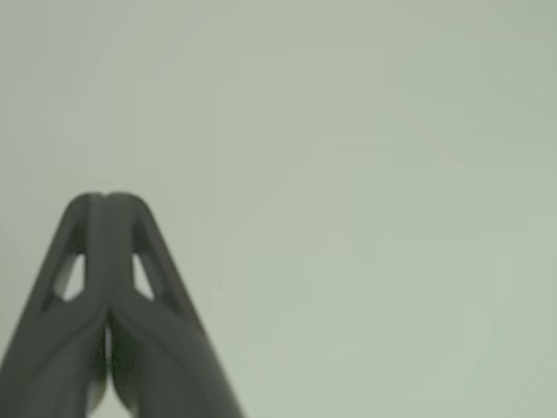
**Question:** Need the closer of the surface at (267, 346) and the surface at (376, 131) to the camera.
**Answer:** the surface at (376, 131)

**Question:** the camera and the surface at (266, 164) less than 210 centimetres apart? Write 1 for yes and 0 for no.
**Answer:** 1

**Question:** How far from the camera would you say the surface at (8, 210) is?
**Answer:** ~79.1 centimetres

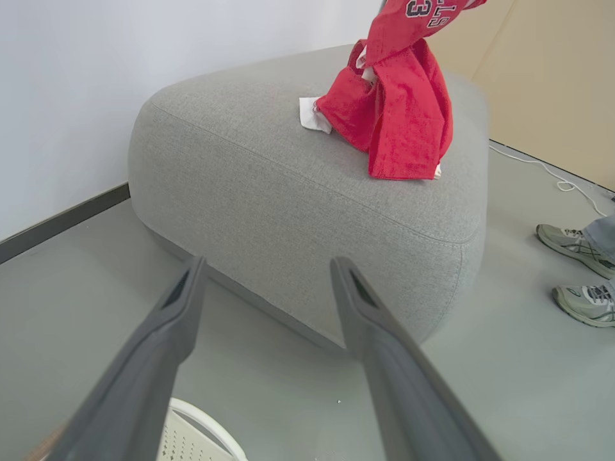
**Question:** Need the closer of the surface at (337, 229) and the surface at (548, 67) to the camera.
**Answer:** the surface at (337, 229)

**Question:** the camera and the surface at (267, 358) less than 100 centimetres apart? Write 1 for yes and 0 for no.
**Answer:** 1

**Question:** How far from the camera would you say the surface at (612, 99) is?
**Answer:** ~168.2 centimetres

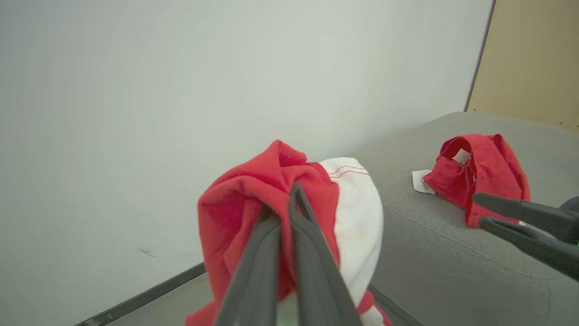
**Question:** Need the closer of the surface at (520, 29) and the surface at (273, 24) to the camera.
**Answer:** the surface at (273, 24)

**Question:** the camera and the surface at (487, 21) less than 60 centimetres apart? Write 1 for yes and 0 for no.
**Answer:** 0

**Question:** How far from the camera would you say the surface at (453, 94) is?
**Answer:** ~148.5 centimetres

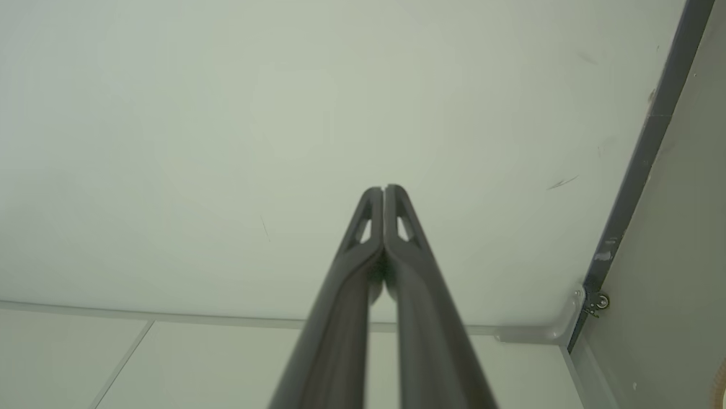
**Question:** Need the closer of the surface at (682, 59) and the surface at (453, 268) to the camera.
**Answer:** the surface at (682, 59)

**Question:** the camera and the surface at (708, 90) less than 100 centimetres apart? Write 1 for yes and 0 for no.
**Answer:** 1

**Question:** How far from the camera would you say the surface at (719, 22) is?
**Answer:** ~52.5 centimetres

